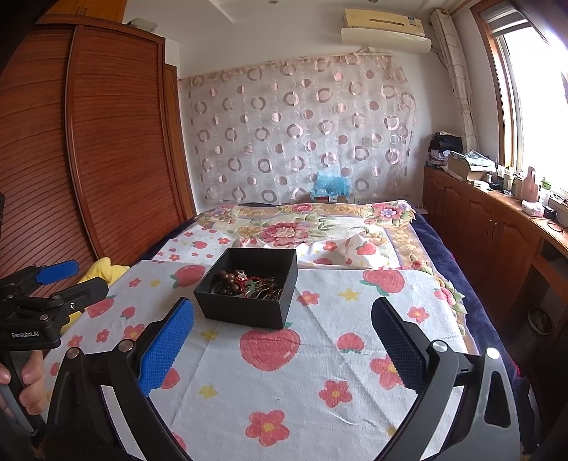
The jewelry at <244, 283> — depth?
The depth is 33.6 cm.

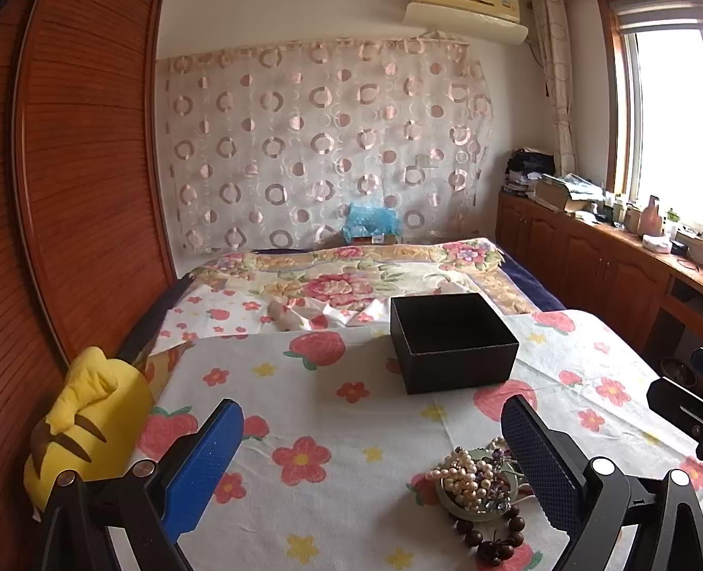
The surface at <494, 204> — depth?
The depth is 220.3 cm.

